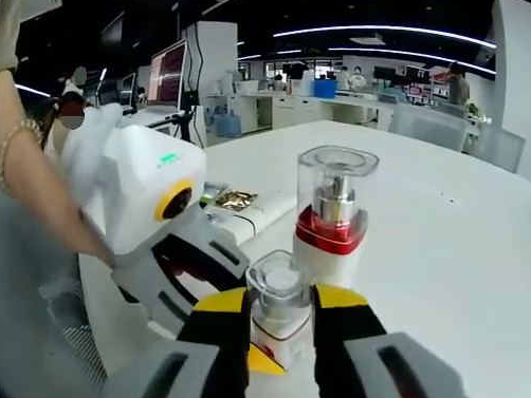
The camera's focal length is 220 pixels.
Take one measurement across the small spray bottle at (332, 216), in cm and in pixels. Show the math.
True size ≈ 4.1 cm
Endpoints: (298, 210), (367, 222)
Size in pixels = √((367 − 298)² + (222 − 210)²) = 70 px
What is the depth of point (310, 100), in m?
2.610
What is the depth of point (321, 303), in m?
0.087
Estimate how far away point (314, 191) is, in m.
0.119
